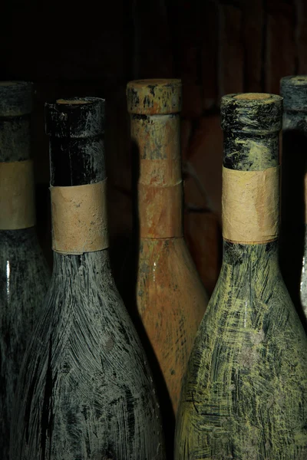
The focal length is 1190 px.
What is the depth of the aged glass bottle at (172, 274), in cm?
66.9
